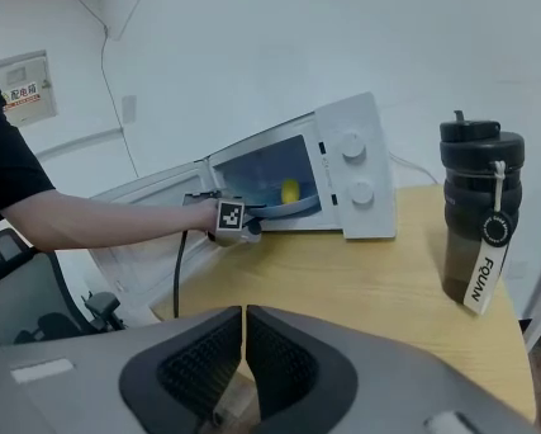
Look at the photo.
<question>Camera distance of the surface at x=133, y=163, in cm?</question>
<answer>Looks like 109.2 cm.</answer>
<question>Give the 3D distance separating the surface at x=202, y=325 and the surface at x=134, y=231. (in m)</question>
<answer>About 0.262 m, straight-line.</answer>
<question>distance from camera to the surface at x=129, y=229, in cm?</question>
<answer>Looks like 26.0 cm.</answer>
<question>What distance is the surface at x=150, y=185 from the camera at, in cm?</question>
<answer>Somewhere near 36.8 cm.</answer>
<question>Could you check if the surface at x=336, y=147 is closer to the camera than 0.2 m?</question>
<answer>no</answer>
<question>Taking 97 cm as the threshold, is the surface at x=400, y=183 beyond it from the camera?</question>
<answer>no</answer>
